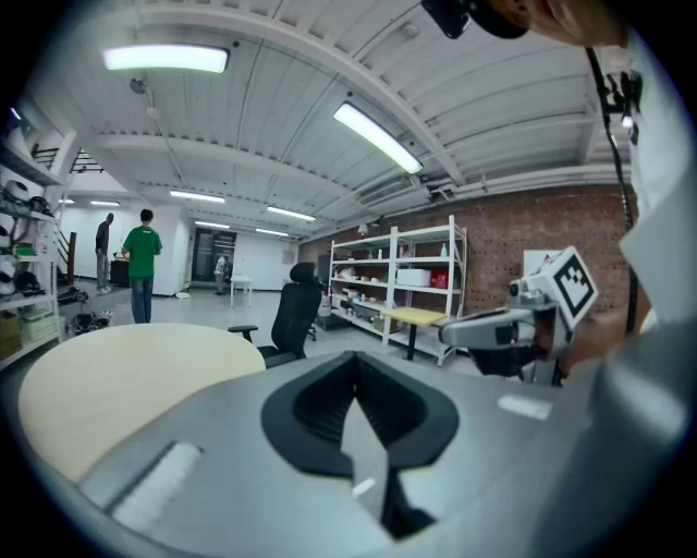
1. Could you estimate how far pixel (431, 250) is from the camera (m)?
2.643 m
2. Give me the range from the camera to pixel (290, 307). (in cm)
120.8 cm
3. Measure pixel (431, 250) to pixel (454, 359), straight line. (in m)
1.771 m
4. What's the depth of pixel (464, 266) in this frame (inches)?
83.3 in
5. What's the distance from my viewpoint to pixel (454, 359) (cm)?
195.8 cm
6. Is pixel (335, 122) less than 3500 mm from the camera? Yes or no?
yes
